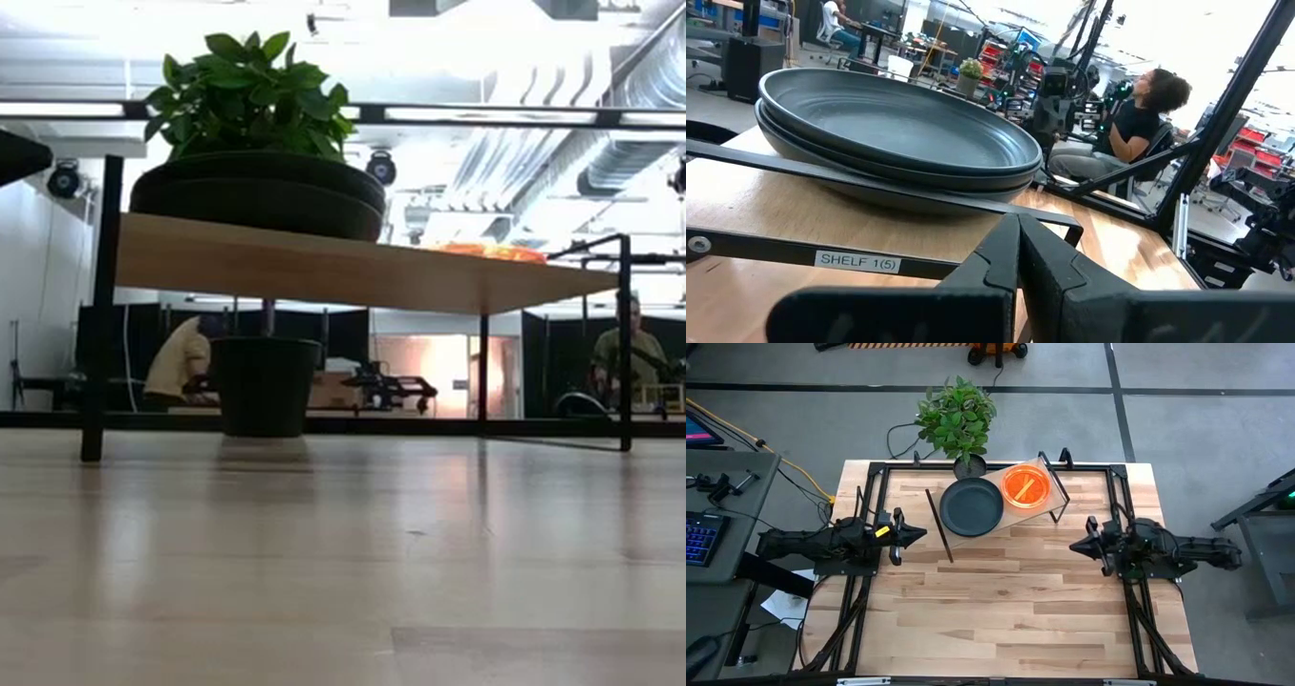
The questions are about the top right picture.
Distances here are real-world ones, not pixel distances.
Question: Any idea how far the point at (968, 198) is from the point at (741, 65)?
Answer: 158.7 in.

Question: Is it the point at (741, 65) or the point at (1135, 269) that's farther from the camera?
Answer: The point at (741, 65).

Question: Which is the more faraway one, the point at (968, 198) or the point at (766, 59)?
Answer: The point at (766, 59).

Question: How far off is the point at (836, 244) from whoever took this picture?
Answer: 5.6 in.

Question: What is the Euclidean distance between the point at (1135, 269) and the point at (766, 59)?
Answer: 157.9 in.

